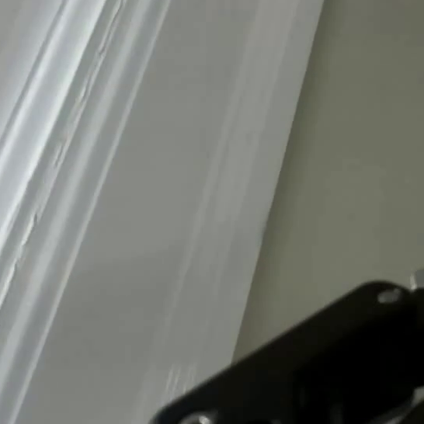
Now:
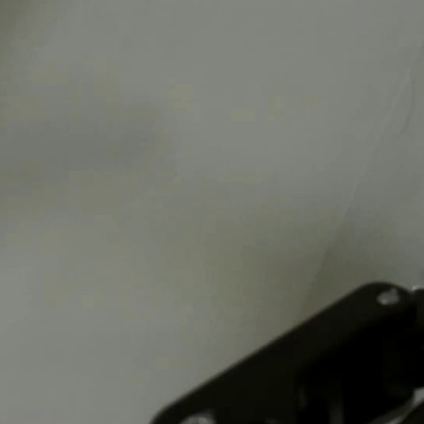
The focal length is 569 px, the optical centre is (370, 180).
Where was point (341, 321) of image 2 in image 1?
on the gripper
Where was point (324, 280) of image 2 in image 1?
out of view
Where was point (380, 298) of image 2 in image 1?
on the gripper
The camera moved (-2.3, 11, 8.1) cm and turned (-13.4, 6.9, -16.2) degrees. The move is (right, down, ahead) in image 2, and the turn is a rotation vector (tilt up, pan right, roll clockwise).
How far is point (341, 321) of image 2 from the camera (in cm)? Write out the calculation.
Match in image 1: it moves with the camera, so can't triangulate
Depth by eye ~ 11.1 cm
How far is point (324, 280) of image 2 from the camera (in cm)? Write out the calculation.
Match in image 1: out of view, so can't triangulate
Depth by eye ~ 44.5 cm
